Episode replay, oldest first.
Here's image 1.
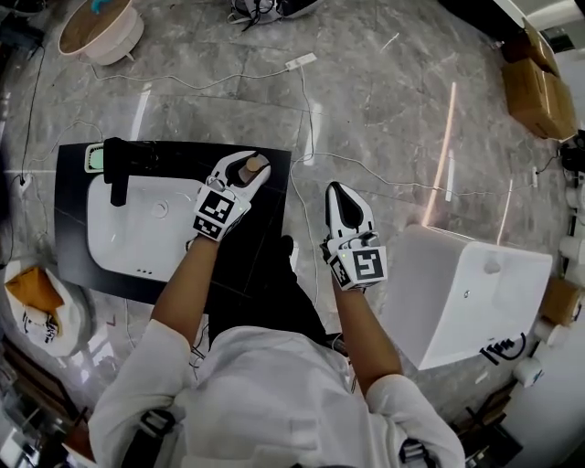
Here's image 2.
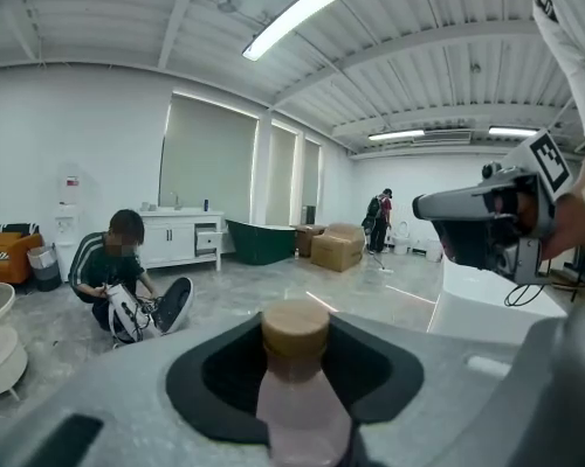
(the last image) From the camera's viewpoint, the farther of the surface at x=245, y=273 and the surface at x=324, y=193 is the surface at x=324, y=193.
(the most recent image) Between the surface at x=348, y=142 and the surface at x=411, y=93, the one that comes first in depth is the surface at x=411, y=93.
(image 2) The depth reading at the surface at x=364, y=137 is 3.94 metres.
